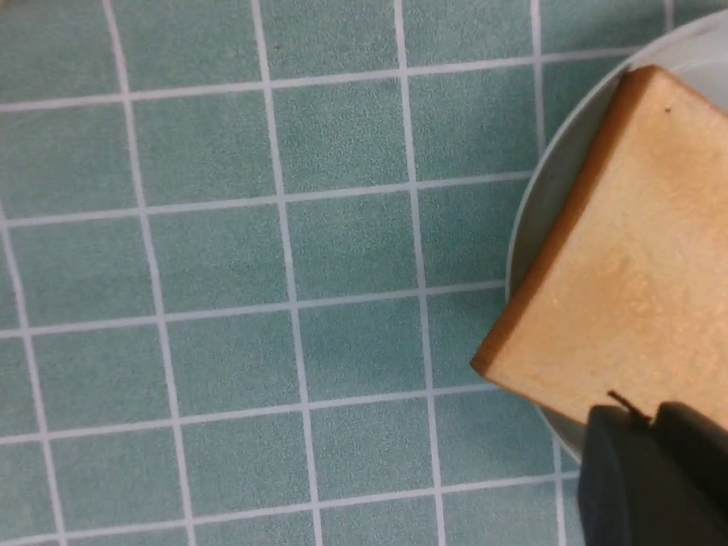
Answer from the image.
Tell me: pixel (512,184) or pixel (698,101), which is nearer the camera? pixel (698,101)
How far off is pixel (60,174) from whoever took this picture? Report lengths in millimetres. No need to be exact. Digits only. 230
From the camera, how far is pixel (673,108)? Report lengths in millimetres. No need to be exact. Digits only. 207
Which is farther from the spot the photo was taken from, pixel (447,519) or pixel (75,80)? pixel (447,519)
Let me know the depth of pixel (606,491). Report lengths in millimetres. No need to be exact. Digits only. 99
